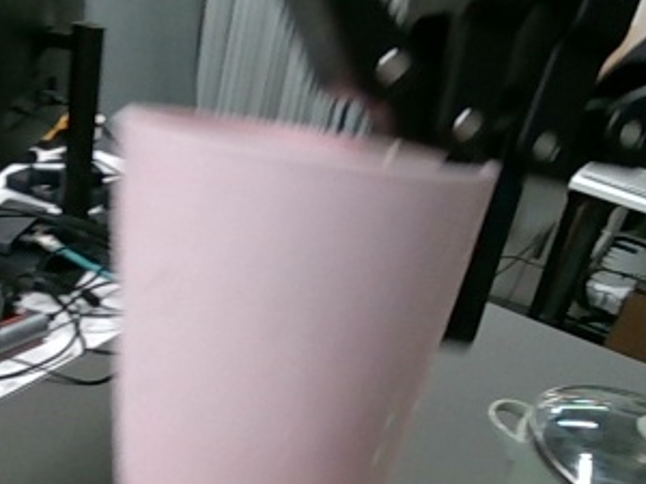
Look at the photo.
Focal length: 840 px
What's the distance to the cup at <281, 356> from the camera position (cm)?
Roughly 16.5 cm.
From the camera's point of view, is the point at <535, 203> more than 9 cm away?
yes
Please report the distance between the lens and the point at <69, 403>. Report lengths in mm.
I'd estimate 839 mm.
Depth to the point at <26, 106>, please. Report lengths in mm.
It's 1044 mm away.
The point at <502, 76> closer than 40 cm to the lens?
yes
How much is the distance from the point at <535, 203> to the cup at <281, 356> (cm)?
The distance is about 7.8 cm.
